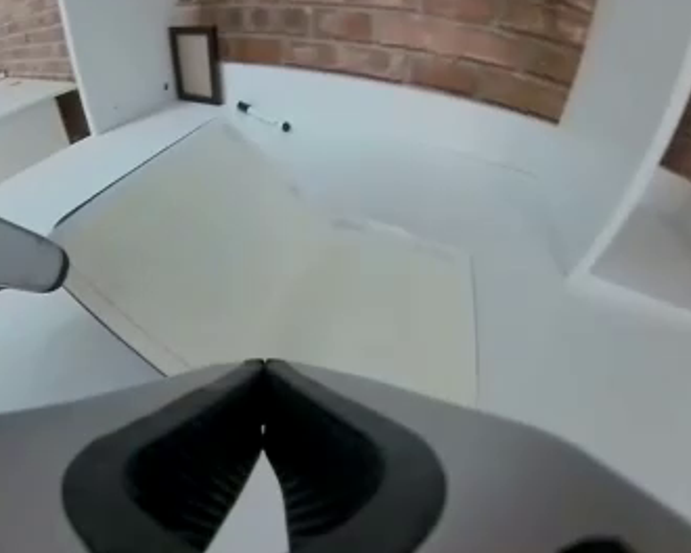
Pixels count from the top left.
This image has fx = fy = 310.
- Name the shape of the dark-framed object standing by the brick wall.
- Rectangular
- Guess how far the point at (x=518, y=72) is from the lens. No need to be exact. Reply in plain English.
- Around 43 cm.
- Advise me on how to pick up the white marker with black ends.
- Close the gripper gently around the middle of its barrel and lift it straight up.
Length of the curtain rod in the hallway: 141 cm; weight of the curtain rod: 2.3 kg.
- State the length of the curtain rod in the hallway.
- 141 cm
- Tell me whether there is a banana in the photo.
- No, there is no banana in the photo.
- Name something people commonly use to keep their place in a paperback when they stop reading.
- A bookmark
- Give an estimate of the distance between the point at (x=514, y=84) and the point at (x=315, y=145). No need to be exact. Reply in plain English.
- Roughly 34 cm in a straight line.
